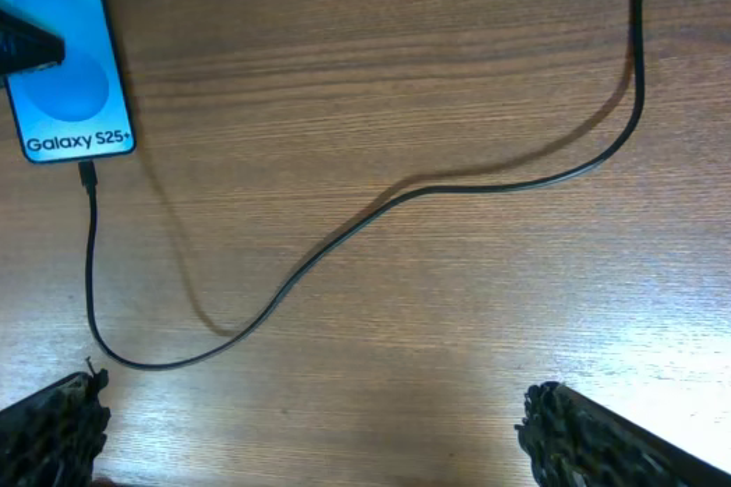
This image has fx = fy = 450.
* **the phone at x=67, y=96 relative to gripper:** 190 mm to the left, 26 mm up and 275 mm forward
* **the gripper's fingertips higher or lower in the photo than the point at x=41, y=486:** higher
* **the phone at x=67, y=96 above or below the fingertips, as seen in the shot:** above
